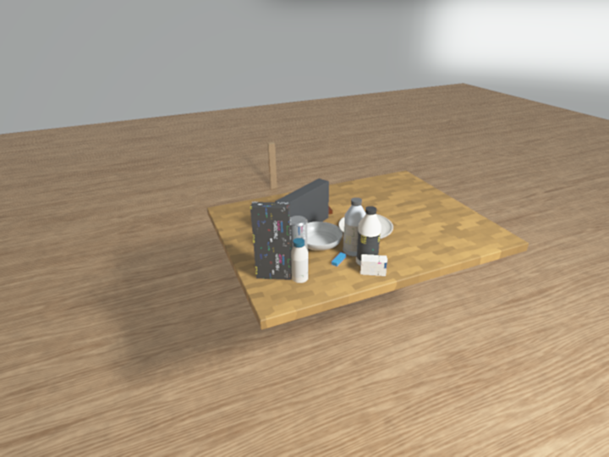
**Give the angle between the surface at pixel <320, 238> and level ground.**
2°

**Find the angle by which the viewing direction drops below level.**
30°

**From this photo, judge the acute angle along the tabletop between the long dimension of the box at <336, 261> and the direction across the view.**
59°

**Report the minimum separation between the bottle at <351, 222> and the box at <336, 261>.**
17 millimetres

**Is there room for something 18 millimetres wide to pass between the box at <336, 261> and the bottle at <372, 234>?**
yes

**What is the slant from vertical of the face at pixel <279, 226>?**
0°

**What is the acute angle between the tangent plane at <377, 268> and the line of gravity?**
0°

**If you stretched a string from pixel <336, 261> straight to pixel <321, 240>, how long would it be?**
120 millimetres

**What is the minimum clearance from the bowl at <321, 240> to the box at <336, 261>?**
25 millimetres

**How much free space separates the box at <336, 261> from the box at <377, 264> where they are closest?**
60 millimetres

